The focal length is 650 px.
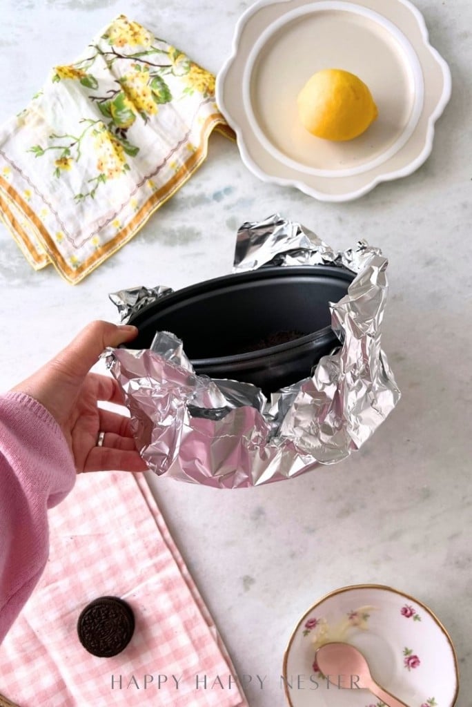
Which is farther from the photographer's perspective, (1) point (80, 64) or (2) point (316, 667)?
(1) point (80, 64)

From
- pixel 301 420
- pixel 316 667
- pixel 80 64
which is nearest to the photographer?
pixel 301 420

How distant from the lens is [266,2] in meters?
0.81

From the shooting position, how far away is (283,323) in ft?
2.23

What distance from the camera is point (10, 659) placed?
707 mm

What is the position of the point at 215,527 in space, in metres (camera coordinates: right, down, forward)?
(-0.02, 0.20, 0.74)

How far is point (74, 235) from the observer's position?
0.81 m

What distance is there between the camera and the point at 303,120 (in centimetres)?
77

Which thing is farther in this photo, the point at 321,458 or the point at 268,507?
the point at 268,507

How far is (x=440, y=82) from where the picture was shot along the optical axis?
0.78 metres

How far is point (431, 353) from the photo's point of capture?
75 cm

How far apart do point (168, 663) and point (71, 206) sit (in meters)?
0.55

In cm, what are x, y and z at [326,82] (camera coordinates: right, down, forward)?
(10, -31, 74)

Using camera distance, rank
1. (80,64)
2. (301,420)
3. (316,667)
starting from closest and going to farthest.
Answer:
(301,420), (316,667), (80,64)

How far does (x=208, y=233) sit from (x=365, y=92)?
24cm

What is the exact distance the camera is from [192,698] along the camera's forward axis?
69 cm

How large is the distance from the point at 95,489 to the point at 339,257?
15.0 inches

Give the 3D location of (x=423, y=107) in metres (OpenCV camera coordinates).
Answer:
(0.22, -0.29, 0.78)

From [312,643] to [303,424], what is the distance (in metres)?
0.28

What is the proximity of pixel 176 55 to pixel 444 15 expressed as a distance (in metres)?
0.34

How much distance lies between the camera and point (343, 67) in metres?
0.81

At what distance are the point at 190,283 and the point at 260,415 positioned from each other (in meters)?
0.29

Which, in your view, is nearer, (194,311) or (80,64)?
(194,311)
